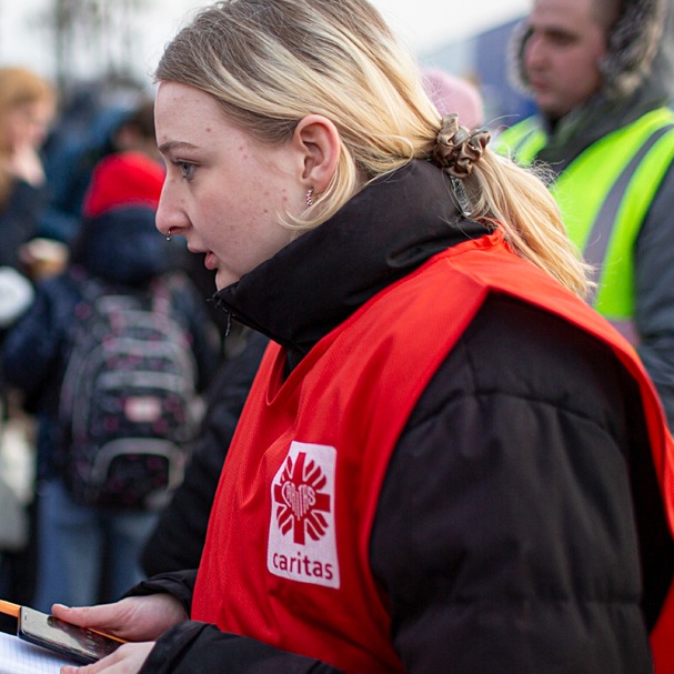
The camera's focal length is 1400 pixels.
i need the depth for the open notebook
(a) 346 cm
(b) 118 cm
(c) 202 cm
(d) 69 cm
(b)
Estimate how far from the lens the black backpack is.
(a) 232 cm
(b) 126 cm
(a)
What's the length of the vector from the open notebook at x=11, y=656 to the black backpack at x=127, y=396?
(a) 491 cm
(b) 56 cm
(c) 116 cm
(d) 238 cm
(c)
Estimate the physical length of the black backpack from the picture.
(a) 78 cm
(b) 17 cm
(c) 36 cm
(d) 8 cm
(c)
